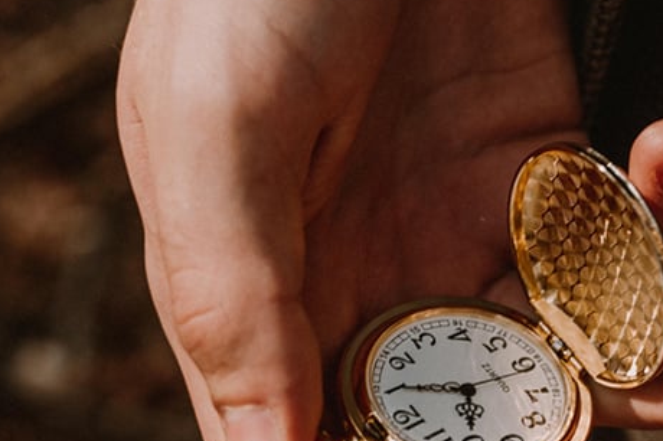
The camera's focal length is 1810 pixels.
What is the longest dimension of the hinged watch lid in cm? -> 4.6
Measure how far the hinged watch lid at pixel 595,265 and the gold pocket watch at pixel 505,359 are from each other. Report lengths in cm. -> 2.4
